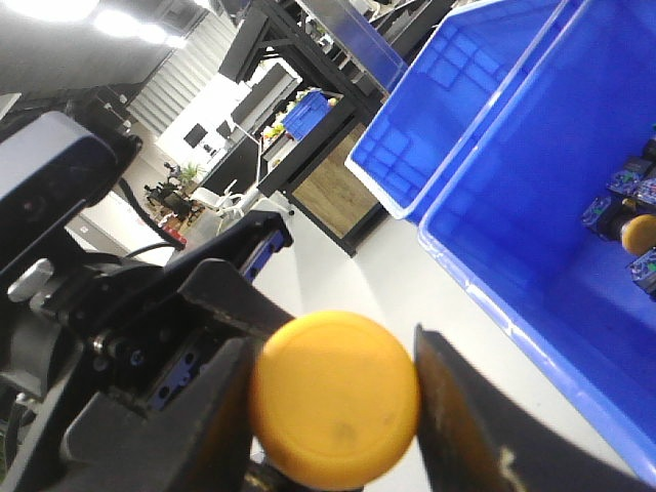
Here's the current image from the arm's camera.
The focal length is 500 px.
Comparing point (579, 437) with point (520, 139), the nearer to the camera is point (579, 437).
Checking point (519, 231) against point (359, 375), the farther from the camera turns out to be point (519, 231).
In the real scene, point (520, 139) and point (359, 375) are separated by 0.449 meters, point to point.
